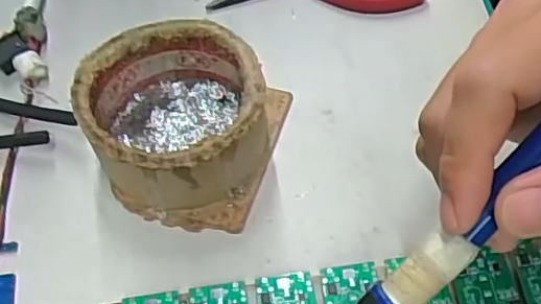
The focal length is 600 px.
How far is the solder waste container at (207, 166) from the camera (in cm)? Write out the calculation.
Edge pixels: (70, 101), (292, 101)
True size ≈ 10.6 cm
Size in pixels = 292 − 70 = 222 px
Distance = focal length × true size / size in pixels = 600 × 10.6 / 222 = 28.6 cm
